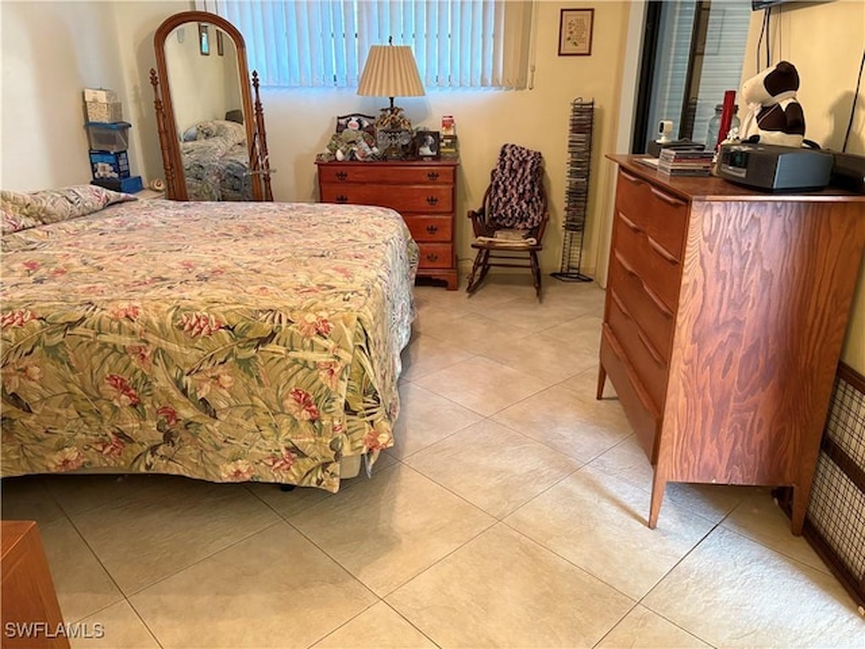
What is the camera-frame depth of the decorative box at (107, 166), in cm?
354.5
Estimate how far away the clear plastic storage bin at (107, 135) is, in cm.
352.3
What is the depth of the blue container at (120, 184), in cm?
350.3
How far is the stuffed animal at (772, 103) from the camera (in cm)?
182.0
